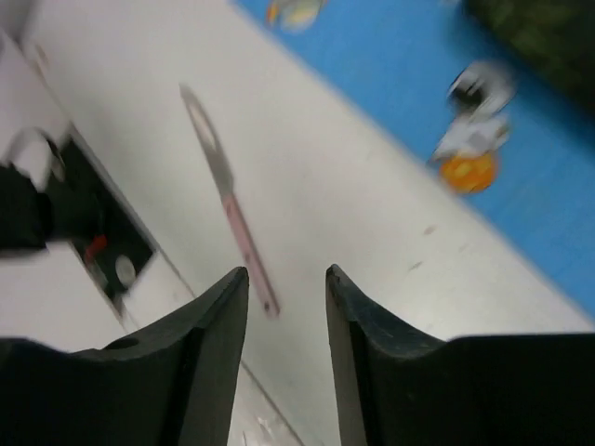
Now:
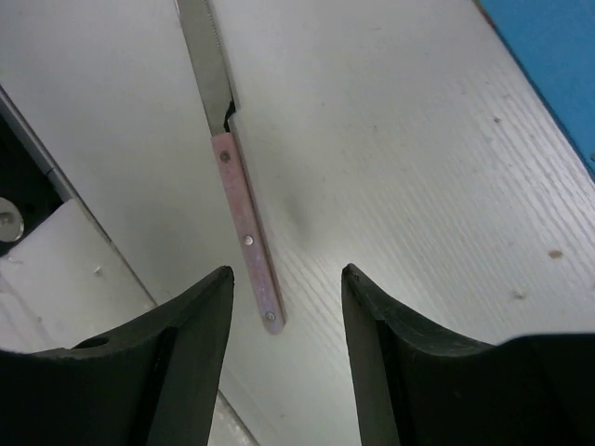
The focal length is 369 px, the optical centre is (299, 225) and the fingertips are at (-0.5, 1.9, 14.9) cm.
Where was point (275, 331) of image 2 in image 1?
[272, 316]
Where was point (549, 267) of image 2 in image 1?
[427, 241]
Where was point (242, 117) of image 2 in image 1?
[236, 185]
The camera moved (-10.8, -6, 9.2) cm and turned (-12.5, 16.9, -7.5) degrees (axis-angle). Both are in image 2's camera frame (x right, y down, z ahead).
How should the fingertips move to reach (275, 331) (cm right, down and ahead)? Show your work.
Match in image 1: (272, 316)
Lens distortion: small
Without the rotation = (272, 316) rotated by (12.5, -16.9, 7.5) degrees = (152, 225)
Parallax in x = 152 − 275 = -123 px
Pixels from centre = 152 − 299 = -147 px
Depth = (focal length × move right − pixels from centre × move ahead) ÷ parallax = (369 × (-10.8) − (-147) × 9.2) ÷ (-123) = (-3985.2 − (-1352.4)) ÷ (-123) = -2632.8 ÷ (-123) = 21.4 cm
Right of the camera = (x − centre x) × depth ÷ focal length = (275 − 299) × 21.4 ÷ 369 = -1.4 cm
Down from the camera = (y − centre y) × depth ÷ focal length = (331 − 225) × 21.4 ÷ 369 = 6.1 cm
From the fingertips = (right, down, depth) − fingertips = (-1.4, 6.1, 21.4) − (-0.5, 1.9, 14.9) = (-0.9, 4.2, 6.5) cm
Between the fingers? no
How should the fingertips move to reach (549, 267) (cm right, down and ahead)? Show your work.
Match in image 1: (427, 241)
Lens distortion: small
Without the rotation = (427, 241) rotated by (12.5, -16.9, 7.5) degrees = (316, 170)
Parallax in x = 316 − 549 = -233 px
Pixels from centre = 316 − 299 = 17 px
Depth = (focal length × move right − pixels from centre × move ahead) ÷ parallax = (369 × (-10.8) − 17 × 9.2) ÷ (-233) = (-3985.2 − 156.4) ÷ (-233) = -4141.6 ÷ (-233) = 17.8 cm
Right of the camera ≈ 12.3 cm
Down from the camera ≈ 2.0 cm
From the fingertips = (right, down, depth) − fingertips = (12.3, 2.0, 17.8) − (-0.5, 1.9, 14.9) = (12.8, 0.1, 2.9) cm
Between the fingers? no
